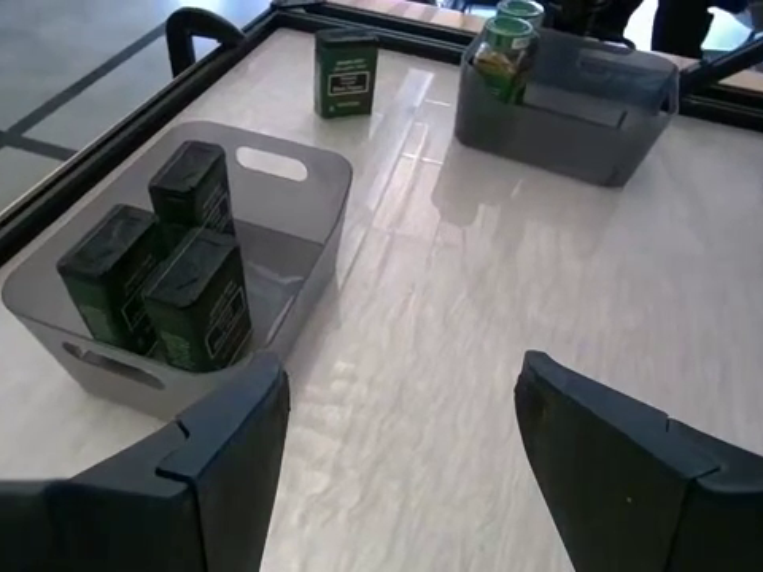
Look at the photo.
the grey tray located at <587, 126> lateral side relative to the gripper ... Right
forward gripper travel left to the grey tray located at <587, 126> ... 38.8 cm
